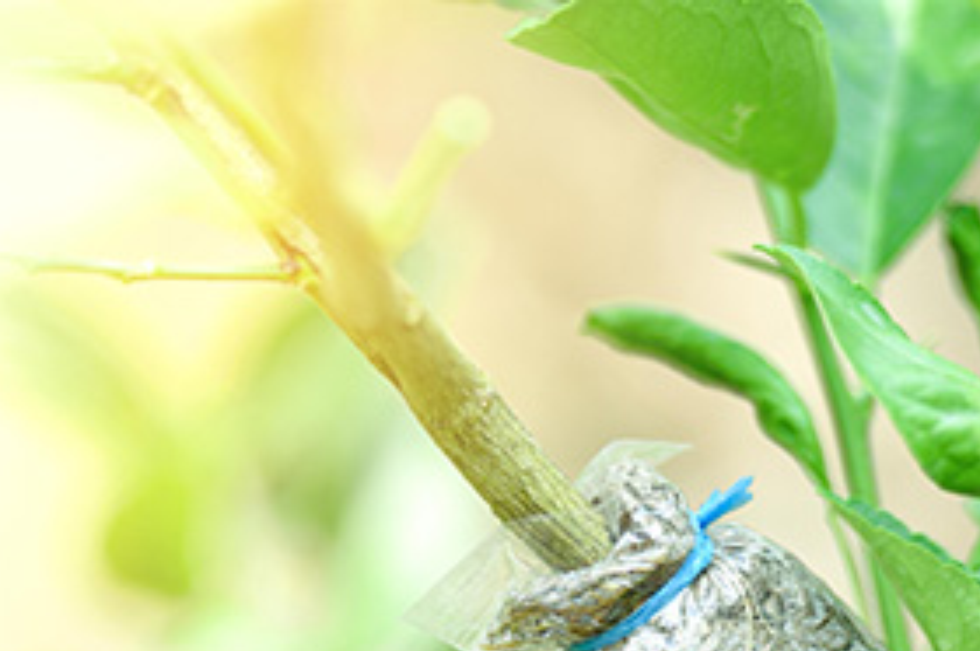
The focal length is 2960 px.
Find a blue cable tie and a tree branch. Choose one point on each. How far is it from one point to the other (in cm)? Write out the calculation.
Blue cable tie: pixel (680, 575), depth: about 46.7 cm
Tree branch: pixel (369, 306), depth: about 42.4 cm
Offset across the image: about 6.1 cm
Depth offset = 46.7 - 42.4 = 4.3 cm
Distance = sqrt(offset across the image^2 + depth offset^2) = sqrt(6.1^2 + 4.3^2) = 7.5 cm
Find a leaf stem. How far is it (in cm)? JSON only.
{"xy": [841, 411], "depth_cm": 51.1}
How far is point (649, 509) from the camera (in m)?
0.47
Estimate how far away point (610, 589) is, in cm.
46.3
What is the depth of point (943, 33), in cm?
54.7
